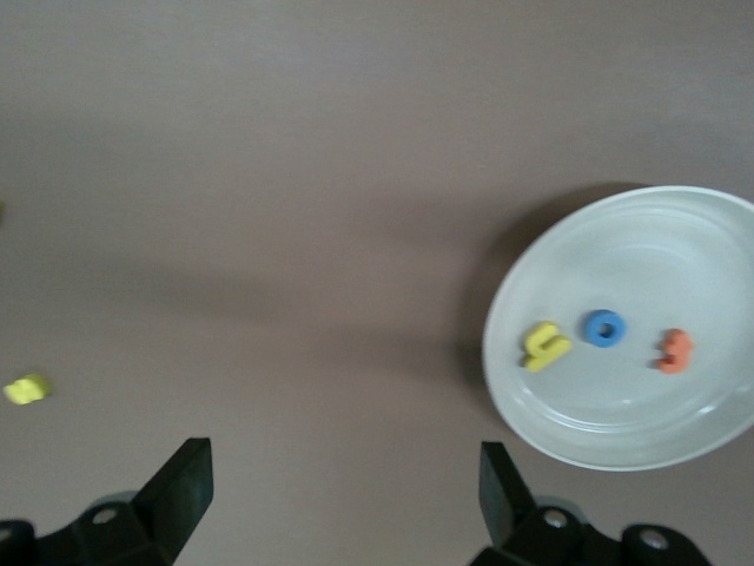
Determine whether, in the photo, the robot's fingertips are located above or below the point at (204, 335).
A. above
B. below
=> B
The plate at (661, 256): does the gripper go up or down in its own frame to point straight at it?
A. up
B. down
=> A
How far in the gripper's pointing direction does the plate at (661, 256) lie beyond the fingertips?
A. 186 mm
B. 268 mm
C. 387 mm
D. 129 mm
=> D
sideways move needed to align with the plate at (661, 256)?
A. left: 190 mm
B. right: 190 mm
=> B
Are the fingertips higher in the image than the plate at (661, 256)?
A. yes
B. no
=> B
